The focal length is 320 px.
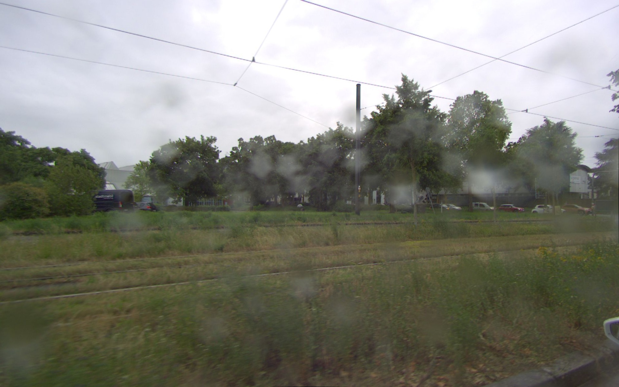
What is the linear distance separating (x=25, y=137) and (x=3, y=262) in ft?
171

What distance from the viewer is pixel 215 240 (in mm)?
10495

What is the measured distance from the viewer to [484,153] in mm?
18551

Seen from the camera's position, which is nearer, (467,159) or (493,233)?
(493,233)

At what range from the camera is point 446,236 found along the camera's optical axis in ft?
42.4

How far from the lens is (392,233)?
13.1 metres

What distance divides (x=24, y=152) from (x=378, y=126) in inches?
1996

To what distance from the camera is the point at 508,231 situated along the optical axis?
51.2 feet

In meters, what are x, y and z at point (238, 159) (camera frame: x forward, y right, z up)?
(38.94, -9.06, 4.29)

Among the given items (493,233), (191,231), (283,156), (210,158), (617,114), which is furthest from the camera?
(283,156)

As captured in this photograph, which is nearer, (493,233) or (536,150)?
(493,233)

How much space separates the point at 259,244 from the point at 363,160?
1020 inches

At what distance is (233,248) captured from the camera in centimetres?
994

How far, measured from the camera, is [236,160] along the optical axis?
37857mm

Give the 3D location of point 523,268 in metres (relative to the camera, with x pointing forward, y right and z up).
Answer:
(6.25, 4.16, -1.38)

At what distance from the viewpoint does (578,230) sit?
15841 millimetres

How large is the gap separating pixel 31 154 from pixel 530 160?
52702 millimetres

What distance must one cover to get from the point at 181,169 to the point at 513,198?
247 ft

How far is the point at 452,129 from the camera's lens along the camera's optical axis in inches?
1973

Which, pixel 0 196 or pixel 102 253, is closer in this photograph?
pixel 102 253

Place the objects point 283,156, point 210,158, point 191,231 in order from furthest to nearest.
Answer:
point 283,156 → point 210,158 → point 191,231

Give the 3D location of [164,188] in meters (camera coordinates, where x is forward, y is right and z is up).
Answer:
(37.92, -17.60, 0.86)

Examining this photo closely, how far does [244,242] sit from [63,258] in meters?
4.83
